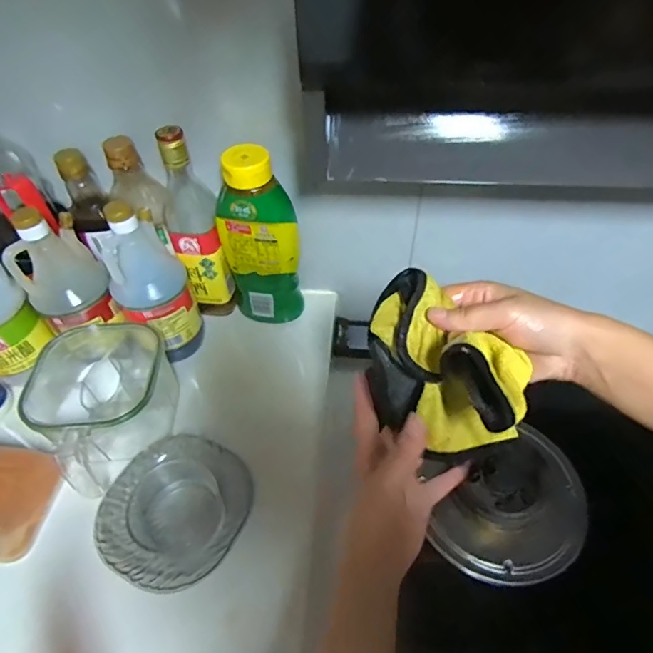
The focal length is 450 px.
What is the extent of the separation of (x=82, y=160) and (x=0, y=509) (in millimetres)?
390

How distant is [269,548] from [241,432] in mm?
132

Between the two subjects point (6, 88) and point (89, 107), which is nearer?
point (6, 88)

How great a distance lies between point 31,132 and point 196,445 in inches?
16.89

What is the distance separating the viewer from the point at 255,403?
0.602 metres

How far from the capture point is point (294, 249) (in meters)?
0.557

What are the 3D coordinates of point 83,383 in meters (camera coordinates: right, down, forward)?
(-0.275, 0.065, 0.511)

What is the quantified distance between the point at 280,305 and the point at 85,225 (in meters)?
0.259

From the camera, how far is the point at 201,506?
0.466 metres

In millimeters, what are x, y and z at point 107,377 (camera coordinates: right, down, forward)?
(-263, 61, 541)

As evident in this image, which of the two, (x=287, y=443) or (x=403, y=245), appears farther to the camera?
(x=403, y=245)

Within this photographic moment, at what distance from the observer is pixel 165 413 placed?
54.0 cm

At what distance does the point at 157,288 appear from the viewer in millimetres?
525

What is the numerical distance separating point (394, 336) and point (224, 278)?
32.6 cm

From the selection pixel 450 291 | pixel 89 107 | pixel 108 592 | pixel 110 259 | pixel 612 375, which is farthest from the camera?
pixel 89 107

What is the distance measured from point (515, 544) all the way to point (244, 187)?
0.498m

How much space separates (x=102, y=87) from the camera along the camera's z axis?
614 millimetres

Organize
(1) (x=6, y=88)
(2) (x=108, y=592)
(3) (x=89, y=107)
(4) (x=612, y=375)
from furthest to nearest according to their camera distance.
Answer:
1. (3) (x=89, y=107)
2. (1) (x=6, y=88)
3. (2) (x=108, y=592)
4. (4) (x=612, y=375)

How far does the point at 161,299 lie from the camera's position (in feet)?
1.729

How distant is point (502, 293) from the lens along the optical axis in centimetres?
34.1

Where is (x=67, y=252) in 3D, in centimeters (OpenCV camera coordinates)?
(-29.0, -8.3, 50.5)

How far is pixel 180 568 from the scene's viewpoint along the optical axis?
1.454ft

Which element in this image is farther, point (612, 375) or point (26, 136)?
point (26, 136)
